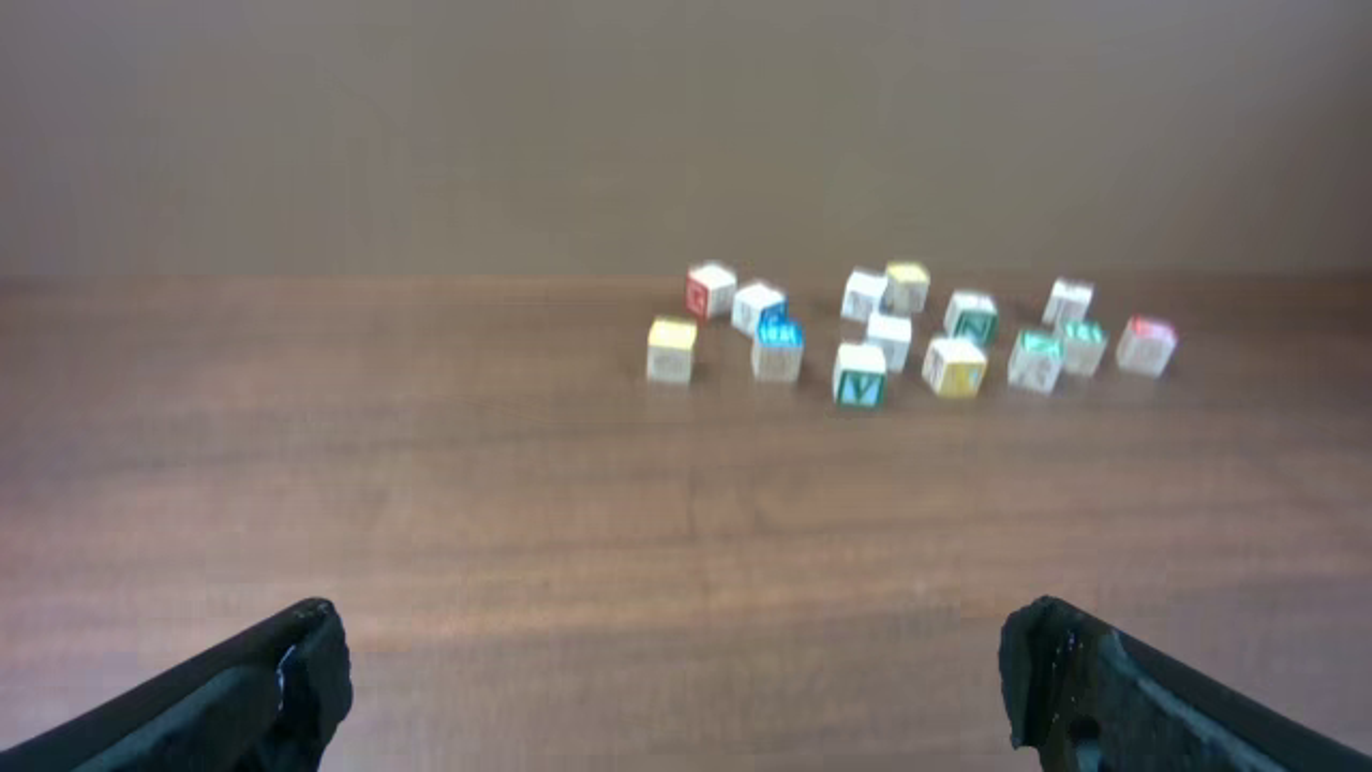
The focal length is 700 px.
### Moving the pale cube located at 1036,361 away from the photo's centre by pulling: which side is the puller on, left or right?
[1] right
[2] left
[1] right

### Left or right: which direction should I push the pale cube located at 1036,361 to widen its gap from the photo's centre line?
[1] right
[2] left
[1] right

